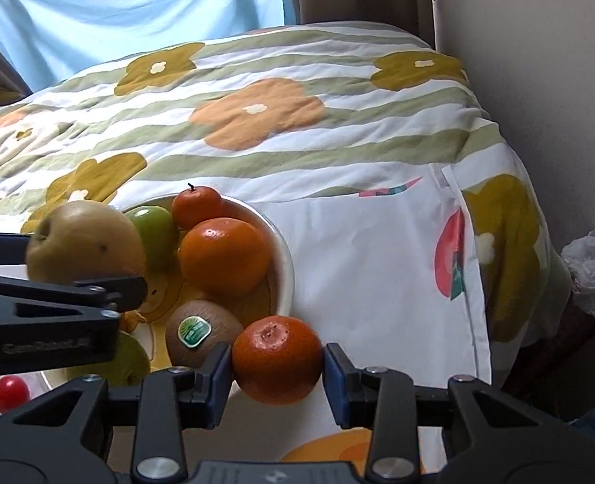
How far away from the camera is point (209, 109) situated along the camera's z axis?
851 mm

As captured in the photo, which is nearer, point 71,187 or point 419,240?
point 419,240

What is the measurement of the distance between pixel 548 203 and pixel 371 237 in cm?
71.5

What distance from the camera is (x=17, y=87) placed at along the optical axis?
1372 mm

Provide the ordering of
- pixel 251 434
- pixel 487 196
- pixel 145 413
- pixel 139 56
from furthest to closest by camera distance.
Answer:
pixel 139 56 → pixel 487 196 → pixel 251 434 → pixel 145 413

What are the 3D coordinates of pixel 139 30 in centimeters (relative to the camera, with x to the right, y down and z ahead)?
(-61.7, -85.5, 135.3)

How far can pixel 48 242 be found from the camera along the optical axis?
0.18m

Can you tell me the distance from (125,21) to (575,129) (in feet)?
5.08

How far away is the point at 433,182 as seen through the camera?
0.31 metres

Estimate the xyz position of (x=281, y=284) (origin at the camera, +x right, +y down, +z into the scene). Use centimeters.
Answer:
(-1.0, 2.7, 25.5)

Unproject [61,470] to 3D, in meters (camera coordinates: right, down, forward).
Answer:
(-0.037, 0.036, 0.047)

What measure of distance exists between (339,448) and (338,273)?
13.0 cm

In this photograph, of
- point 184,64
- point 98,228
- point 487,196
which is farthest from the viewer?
point 184,64

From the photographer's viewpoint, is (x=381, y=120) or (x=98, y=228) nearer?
(x=98, y=228)

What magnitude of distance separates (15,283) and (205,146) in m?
0.66

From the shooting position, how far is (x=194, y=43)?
1110 millimetres

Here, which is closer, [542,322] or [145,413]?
[145,413]

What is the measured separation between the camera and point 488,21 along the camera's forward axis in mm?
860

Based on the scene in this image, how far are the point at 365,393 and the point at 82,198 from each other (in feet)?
2.52

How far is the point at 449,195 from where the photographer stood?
0.30m

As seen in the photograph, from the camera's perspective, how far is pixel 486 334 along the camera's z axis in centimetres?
19.9

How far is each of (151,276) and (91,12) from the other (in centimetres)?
151.6

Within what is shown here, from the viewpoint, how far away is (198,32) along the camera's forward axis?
4.602 ft
